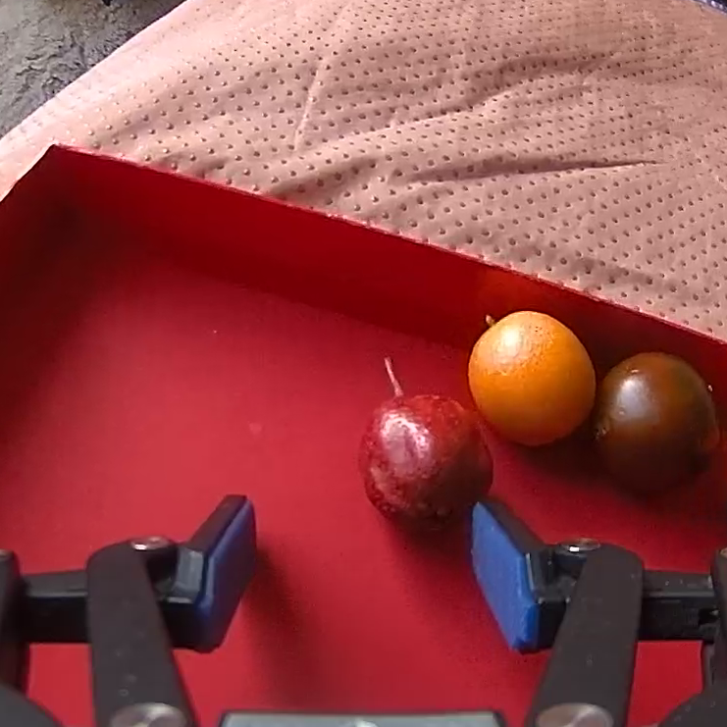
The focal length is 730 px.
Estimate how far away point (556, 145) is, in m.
0.284
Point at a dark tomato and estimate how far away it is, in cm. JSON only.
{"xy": [656, 424], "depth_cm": 18.1}
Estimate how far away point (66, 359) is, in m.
0.190
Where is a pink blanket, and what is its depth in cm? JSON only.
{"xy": [449, 105], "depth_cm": 28.9}
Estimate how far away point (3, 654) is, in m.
0.072
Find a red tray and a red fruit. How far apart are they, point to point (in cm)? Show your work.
Red tray: at (117, 360), depth ≈ 19.3 cm
Red fruit: at (425, 458), depth ≈ 16.2 cm
Offset in the image plane ≈ 8.4 cm
Depth offset = 19.3 - 16.2 = 3.1 cm
Straight-line distance = √(offset in the image plane² + depth offset²) = √(8.4² + 3.1²) = 9.0 cm
